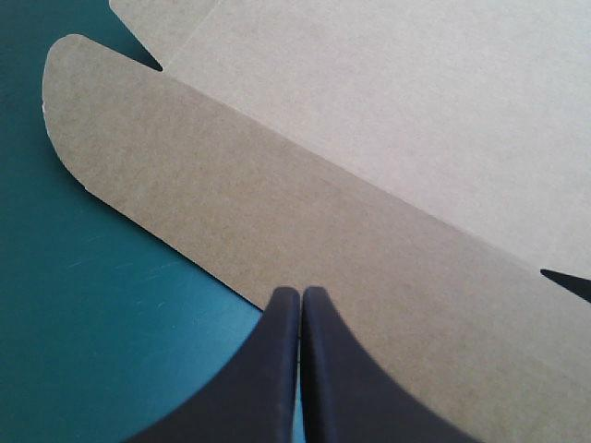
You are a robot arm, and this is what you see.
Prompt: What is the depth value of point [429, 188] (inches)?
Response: 12.8 inches.

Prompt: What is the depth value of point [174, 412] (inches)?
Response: 2.6 inches.

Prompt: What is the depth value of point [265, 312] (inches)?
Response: 4.0 inches.

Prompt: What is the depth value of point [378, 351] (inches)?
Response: 10.4 inches.

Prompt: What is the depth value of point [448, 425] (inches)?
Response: 2.5 inches.

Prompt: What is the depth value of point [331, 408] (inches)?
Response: 2.7 inches.

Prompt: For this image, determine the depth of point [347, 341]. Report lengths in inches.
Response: 3.6 inches.

